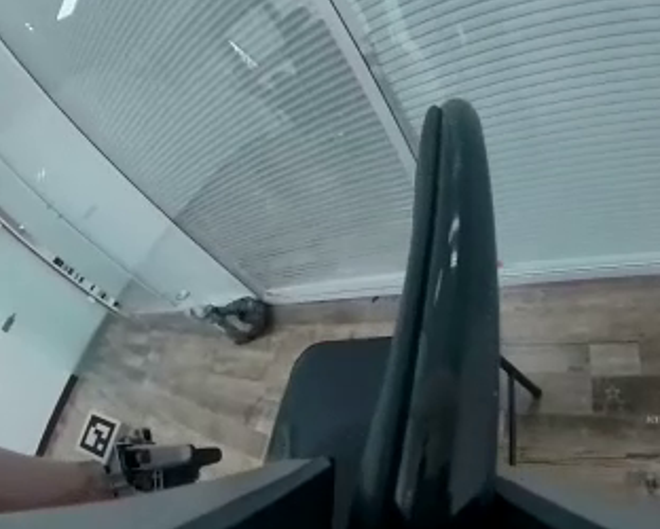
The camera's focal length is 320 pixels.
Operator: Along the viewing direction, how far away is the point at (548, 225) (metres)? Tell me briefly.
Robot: The estimated depth of the point at (548, 225) from the camera is 0.731m.
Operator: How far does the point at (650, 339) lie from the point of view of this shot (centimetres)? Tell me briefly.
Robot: The camera sees the point at (650, 339) at a depth of 54.4cm.
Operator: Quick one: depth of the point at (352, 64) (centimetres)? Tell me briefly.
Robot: From the lens, the point at (352, 64) is about 63.0cm away.
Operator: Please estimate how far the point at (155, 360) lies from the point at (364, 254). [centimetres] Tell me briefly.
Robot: Taking depth into account, the point at (155, 360) and the point at (364, 254) are 170.3cm apart.
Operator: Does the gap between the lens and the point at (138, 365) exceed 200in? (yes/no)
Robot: no
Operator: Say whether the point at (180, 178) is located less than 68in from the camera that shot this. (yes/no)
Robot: yes
